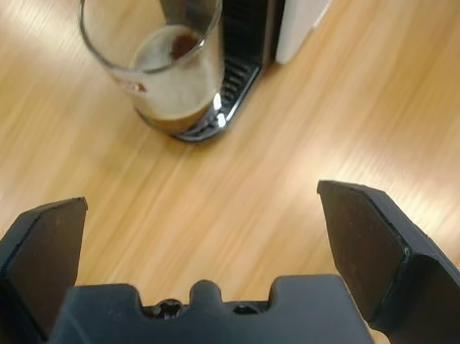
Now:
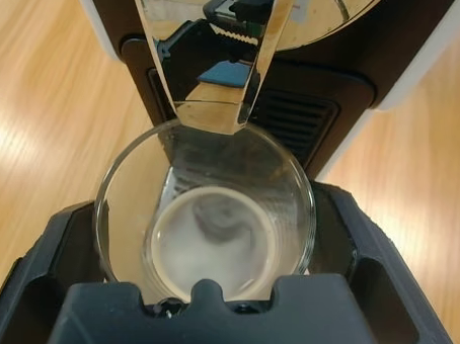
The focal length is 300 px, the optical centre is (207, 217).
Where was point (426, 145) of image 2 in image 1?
[393, 51]
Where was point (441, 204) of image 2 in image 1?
[385, 103]
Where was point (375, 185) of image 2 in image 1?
[335, 77]
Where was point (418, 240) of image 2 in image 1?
[353, 127]
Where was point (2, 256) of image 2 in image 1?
[32, 78]
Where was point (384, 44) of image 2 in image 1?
out of view
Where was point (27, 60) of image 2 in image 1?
out of view
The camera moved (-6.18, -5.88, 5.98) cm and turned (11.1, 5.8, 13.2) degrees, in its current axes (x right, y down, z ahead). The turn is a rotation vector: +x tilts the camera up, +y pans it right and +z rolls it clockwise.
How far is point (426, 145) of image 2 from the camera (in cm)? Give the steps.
Match in image 1: (393, 51)
Lens distortion: small
With the camera's turn undone = (393, 51) rotated by (-11.1, -5.8, -13.2) degrees = (309, 97)
Disparity in x = 309 − 426 = -117 px
Pixels from centre = 309 − 207 = 102 px
Depth = (focal length × move right − pixels from centre × move ahead) ÷ disparity = (300 × (-6.18) − 102 × 5.98) ÷ (-117) = (-1854 − 609.96) ÷ (-117) = -2463.96 ÷ (-117) = 21.1 cm
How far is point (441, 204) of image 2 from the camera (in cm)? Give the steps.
Match in image 1: (385, 103)
Lens distortion: small
With the camera's turn undone = (385, 103) rotated by (-11.1, -5.8, -13.2) degrees = (317, 139)
Disparity in x = 317 − 441 = -124 px
Pixels from centre = 317 − 207 = 110 px
Depth = (focal length × move right − pixels from centre × move ahead) ÷ disparity = (300 × (-6.18) − 110 × 5.98) ÷ (-124) = (-1854 − 657.8) ÷ (-124) = -2511.8 ÷ (-124) = 20.3 cm
